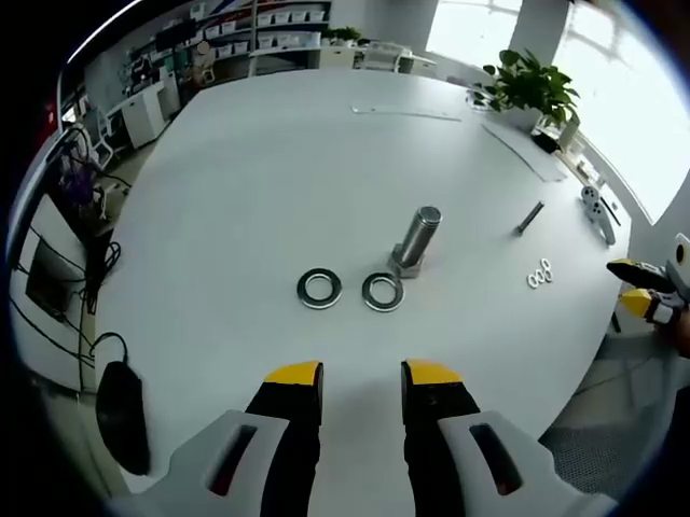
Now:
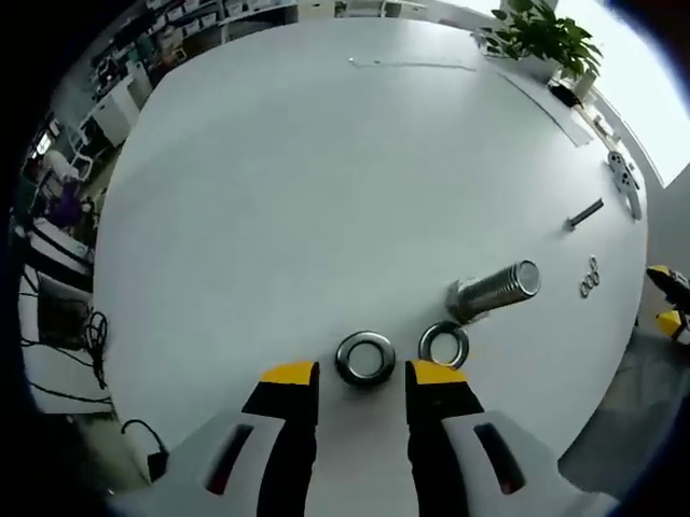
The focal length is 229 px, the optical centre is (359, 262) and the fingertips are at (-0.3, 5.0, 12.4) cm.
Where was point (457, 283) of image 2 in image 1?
[396, 246]
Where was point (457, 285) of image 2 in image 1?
[396, 247]
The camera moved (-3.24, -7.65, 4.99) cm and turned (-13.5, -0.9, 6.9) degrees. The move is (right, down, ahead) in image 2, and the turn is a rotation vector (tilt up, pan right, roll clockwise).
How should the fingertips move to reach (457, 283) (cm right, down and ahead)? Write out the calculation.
Same point in image 1: (396, 246)
Lens distortion: small
With the camera's turn undone = (396, 246) rotated by (13.5, 0.9, -6.9) degrees = (396, 185)
Shift in y = 185 - 283 = -98 px
Pixels from centre = 185 - 262 = -77 px
Depth = (focal length * move down - pixels from centre * move ahead) / shift = (229 * (-7.65) - (-77) * 4.99) / (-98) = (-1751.85 - (-384.23)) / (-98) = -1367.62 / (-98) = 14.0 cm
Right of the camera ~ 6.5 cm
Down from the camera ~ 1.4 cm
Offset = (right, down, depth) - fingertips = (6.5, 1.4, 14.0) - (-0.3, 5.0, 12.4) = (6.8, -3.6, 1.6) cm
Is that point where the fingertips would close? no
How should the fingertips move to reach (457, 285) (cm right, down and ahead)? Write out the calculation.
Same point in image 1: (396, 247)
Lens distortion: small
With the camera's turn undone = (396, 247) rotated by (13.5, 0.9, -6.9) degrees = (396, 186)
Shift in y = 186 - 285 = -99 px
Pixels from centre = 186 - 262 = -76 px
Depth = (focal length * move down - pixels from centre * move ahead) / shift = (229 * (-7.65) - (-76) * 4.99) / (-99) = (-1751.85 - (-379.24)) / (-99) = -1372.61 / (-99) = 13.9 cm
Right of the camera ~ 6.4 cm
Down from the camera ~ 1.5 cm
Offset = (right, down, depth) - fingertips = (6.4, 1.5, 13.9) - (-0.3, 5.0, 12.4) = (6.7, -3.5, 1.5) cm
Is that point where the fingertips would close? no
